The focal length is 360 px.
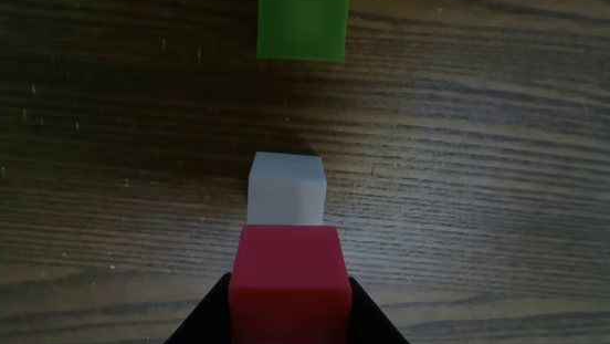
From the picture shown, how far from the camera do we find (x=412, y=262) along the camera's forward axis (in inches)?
6.31

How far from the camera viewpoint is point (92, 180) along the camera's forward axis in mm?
141

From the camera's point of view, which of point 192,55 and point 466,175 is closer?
point 192,55

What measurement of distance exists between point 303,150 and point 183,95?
0.05 metres

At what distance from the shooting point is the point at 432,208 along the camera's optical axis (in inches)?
5.99

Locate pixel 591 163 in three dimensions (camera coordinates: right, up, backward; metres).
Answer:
(0.114, 0.004, -0.149)

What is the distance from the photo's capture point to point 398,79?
134 millimetres

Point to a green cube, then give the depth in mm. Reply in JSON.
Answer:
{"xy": [305, 10], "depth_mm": 101}

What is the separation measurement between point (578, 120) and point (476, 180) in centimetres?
4.3

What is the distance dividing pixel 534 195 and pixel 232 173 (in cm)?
12.4

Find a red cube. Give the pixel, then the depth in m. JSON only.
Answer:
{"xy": [291, 287], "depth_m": 0.076}

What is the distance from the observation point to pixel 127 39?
4.89 inches

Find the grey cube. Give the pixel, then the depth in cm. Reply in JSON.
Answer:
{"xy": [286, 191], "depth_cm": 11.9}

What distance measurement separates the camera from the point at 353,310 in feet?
0.26

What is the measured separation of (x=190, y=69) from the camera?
12.9 cm

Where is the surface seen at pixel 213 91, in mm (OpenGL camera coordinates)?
(-34, 30, -132)

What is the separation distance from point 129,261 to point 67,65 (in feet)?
0.28

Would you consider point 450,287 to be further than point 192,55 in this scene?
Yes

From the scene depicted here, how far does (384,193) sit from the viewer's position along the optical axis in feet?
0.49
